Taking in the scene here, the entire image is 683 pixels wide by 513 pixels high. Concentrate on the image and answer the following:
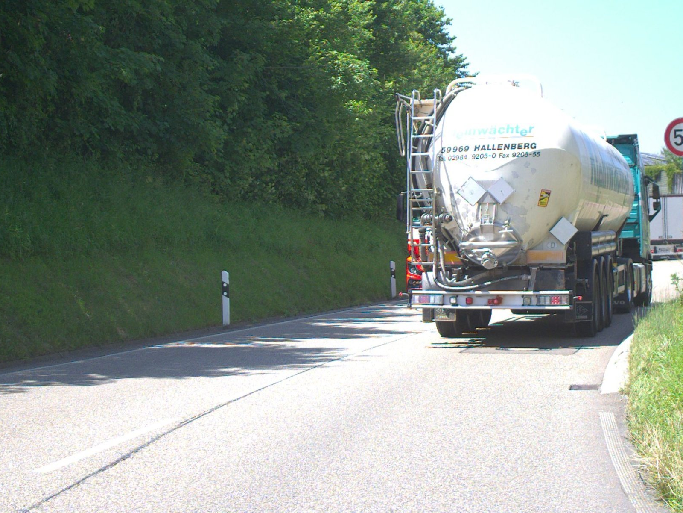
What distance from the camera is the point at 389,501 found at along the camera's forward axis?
343 inches

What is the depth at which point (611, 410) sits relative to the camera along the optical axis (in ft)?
43.5

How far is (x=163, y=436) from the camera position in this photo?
450 inches

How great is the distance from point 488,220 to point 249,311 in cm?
1055

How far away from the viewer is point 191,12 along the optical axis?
119 feet

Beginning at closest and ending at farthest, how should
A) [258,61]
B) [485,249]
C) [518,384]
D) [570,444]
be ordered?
[570,444], [518,384], [485,249], [258,61]

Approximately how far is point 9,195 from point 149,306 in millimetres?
3082

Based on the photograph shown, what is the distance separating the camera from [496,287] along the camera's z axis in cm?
2044

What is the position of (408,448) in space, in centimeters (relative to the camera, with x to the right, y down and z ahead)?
(50, 142, 1088)

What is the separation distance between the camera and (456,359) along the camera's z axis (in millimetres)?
19038

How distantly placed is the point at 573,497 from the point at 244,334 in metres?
16.2

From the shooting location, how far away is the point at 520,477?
956cm

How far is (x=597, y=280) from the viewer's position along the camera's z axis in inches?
866

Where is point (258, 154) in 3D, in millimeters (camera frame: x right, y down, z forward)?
(-2178, -2638, 38184)

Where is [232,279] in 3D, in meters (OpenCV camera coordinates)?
(-2.29, 0.48, 30.77)

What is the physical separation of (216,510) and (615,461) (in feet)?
10.9

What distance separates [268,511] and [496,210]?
12.4m

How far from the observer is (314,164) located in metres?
42.0

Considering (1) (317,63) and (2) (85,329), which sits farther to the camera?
(1) (317,63)

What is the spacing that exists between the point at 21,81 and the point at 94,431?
19.1 m

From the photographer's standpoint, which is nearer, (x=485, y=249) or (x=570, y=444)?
(x=570, y=444)

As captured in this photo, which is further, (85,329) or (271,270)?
(271,270)

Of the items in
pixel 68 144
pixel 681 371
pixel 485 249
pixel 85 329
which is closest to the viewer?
pixel 681 371
